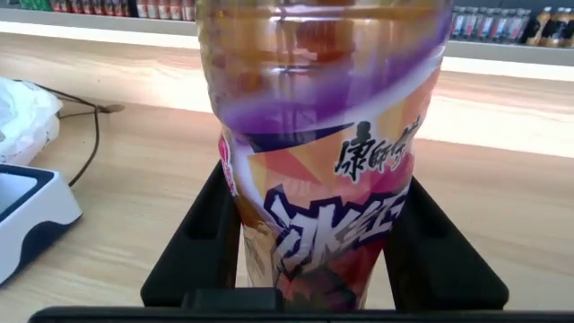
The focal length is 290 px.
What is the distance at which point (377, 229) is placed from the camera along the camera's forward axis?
0.083 metres

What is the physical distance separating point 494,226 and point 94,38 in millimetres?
650

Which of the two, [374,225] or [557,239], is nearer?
[374,225]

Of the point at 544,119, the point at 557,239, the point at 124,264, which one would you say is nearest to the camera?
the point at 124,264

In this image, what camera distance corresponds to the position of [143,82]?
626 mm

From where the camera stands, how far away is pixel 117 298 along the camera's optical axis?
0.280m

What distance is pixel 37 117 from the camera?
465 mm

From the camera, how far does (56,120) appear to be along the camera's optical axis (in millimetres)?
489

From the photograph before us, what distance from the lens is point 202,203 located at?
0.301ft

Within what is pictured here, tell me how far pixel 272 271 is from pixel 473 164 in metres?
0.496

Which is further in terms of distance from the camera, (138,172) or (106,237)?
(138,172)

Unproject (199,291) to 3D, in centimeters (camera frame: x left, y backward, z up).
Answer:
(1.9, -6.6, -2.8)

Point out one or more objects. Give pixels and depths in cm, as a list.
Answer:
- tea bottle [323,135]: 6.4 cm
- bag [22,117]: 49.2 cm
- scanner [27,215]: 29.6 cm

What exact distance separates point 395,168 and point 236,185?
0.139 ft

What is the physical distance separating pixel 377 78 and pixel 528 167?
564 mm

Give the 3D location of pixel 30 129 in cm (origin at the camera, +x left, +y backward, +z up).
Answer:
(37.8, -44.5, 5.4)

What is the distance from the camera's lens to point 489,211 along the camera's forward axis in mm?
392

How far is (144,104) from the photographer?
0.650m
